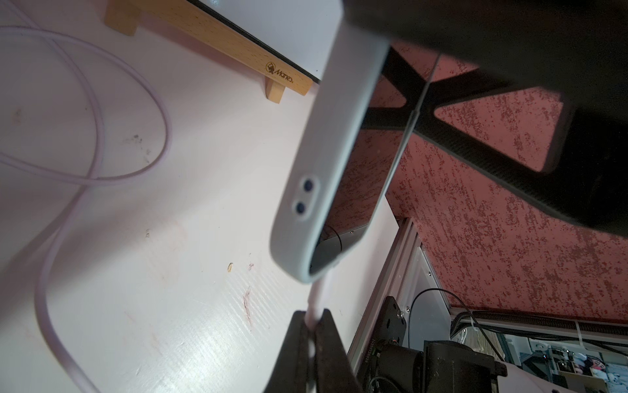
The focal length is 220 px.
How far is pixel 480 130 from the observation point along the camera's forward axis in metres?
0.39

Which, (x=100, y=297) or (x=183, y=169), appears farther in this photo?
(x=183, y=169)

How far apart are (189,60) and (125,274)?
7.69 inches

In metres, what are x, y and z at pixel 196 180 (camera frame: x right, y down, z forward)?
(-0.108, -0.012, 0.207)

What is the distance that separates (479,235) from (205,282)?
54.3 centimetres

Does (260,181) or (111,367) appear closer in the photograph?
(111,367)

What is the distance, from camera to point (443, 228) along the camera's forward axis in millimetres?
517

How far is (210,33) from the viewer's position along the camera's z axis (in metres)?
0.19

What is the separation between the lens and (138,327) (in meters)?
0.16

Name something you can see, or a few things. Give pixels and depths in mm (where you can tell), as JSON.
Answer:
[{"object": "wooden stand", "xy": [237, 45], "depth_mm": 206}, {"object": "cable", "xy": [316, 293]}]

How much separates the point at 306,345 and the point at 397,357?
0.29 m

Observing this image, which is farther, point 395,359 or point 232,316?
point 395,359

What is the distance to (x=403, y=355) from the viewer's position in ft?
0.94

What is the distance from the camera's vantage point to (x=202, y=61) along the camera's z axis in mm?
238

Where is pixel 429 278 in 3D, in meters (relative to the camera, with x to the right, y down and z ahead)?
(0.291, 0.195, 0.544)

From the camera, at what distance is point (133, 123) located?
0.18m

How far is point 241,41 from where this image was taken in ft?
0.67

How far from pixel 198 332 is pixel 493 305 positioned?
0.67 m
